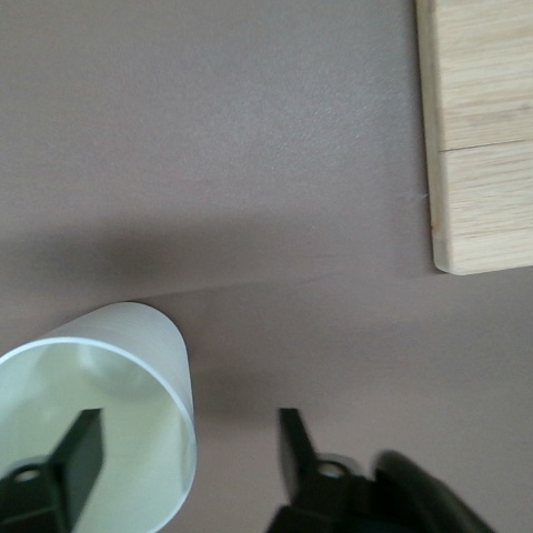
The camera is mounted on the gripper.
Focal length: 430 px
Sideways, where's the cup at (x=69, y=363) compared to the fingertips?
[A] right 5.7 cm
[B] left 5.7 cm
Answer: B
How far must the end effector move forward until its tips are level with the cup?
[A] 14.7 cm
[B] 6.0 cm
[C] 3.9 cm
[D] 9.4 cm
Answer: C
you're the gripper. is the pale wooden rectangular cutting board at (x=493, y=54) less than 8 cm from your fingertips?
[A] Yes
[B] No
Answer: B
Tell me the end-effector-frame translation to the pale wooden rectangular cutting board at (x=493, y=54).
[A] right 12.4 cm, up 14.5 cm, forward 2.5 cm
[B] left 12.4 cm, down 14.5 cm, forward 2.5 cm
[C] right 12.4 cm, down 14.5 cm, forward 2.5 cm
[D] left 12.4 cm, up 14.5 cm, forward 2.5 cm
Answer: A
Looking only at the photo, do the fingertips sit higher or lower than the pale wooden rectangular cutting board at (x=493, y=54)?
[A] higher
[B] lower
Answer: B
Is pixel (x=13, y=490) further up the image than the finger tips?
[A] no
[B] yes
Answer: A
